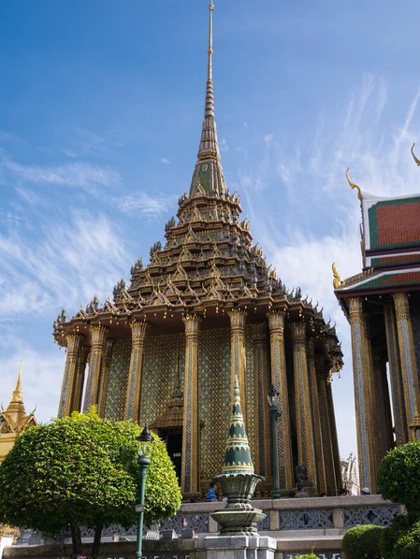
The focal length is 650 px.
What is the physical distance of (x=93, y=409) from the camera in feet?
52.6

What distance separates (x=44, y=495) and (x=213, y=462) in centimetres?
1270

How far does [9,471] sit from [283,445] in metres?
11.7

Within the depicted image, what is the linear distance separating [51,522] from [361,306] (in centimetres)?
1326

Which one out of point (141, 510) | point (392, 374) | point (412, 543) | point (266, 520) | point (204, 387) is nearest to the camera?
point (412, 543)

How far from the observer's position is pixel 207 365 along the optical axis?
2716 centimetres

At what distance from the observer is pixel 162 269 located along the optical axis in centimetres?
3053

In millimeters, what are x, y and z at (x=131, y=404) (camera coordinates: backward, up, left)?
(-25033, -4798, 3019)

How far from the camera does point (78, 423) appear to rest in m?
14.5

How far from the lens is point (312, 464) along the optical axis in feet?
77.3

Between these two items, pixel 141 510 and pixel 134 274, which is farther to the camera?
pixel 134 274

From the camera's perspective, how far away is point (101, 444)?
46.3 feet

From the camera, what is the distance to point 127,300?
27862 millimetres

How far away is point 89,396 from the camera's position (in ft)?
84.1

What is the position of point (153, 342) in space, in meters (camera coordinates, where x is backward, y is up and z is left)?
(-28.49, -2.76, 2.45)

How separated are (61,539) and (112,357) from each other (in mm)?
13739

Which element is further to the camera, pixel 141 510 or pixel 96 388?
pixel 96 388

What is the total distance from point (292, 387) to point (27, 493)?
653 inches

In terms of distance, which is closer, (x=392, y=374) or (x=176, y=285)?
(x=392, y=374)

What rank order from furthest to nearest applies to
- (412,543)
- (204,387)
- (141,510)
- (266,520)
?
(204,387)
(266,520)
(141,510)
(412,543)

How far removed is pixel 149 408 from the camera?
2708cm

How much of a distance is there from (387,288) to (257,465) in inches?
324

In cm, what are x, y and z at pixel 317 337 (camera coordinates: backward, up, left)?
(-2797, -251, -462)
